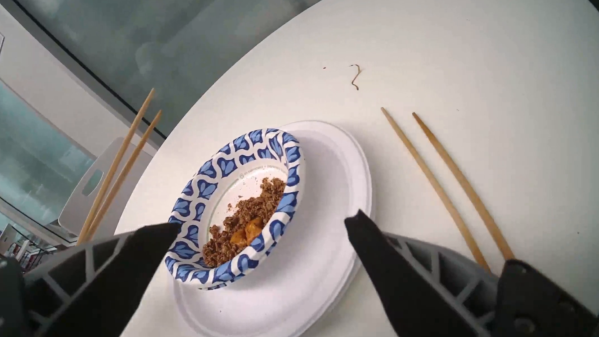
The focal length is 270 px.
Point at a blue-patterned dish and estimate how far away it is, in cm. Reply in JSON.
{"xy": [262, 153], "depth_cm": 32.2}
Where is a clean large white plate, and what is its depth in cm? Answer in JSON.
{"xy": [242, 320], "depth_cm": 22.3}
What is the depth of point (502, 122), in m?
0.194
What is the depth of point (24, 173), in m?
2.279
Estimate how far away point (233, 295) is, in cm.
25.2
